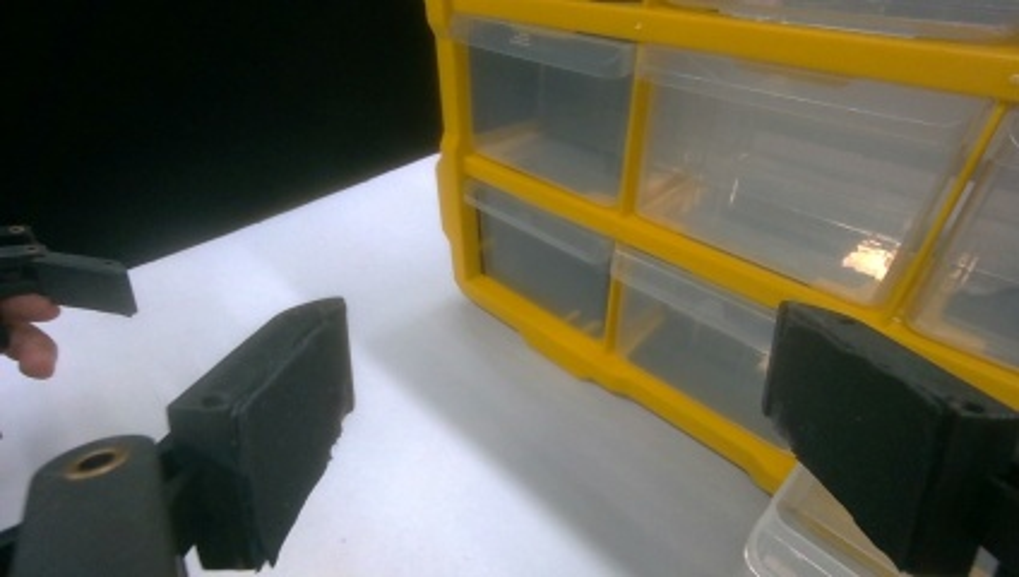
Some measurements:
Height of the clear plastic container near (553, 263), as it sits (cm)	9.9
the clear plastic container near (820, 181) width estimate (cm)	7.9
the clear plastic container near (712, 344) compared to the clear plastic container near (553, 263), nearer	clear plastic container near (712, 344)
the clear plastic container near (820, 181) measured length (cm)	11.3
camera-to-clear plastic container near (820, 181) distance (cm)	19.9
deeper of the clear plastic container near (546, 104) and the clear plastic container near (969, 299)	clear plastic container near (546, 104)
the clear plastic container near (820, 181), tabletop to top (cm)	19.8
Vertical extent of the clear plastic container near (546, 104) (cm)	19.8
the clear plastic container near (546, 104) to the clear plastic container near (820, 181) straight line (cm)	14.0
